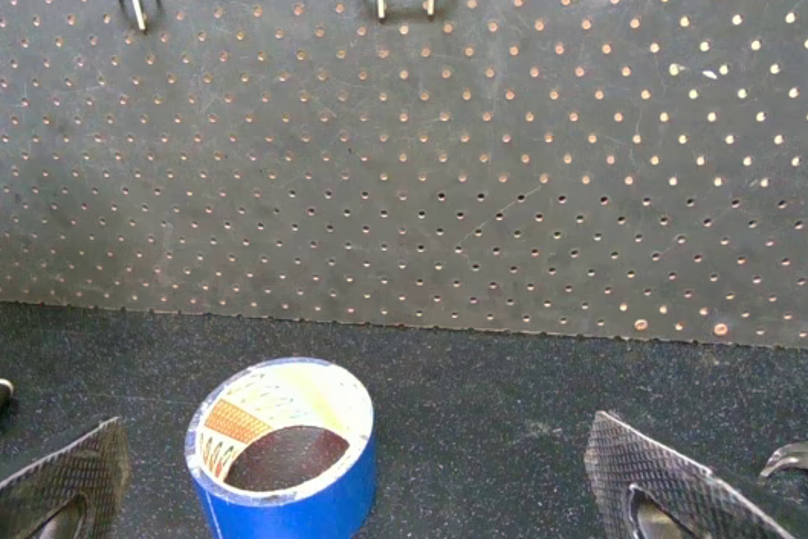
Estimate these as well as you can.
Input: If the image is split into two equal columns numbered 0 and 1 from the right, which holds the pegboard near (541, 159), column 1 or column 0?
Output: column 0
Input: If a marble started at the pegboard near (541, 159) and rolled straight toward the left edge of the photo, would it cross the photo's centre line?
Output: yes
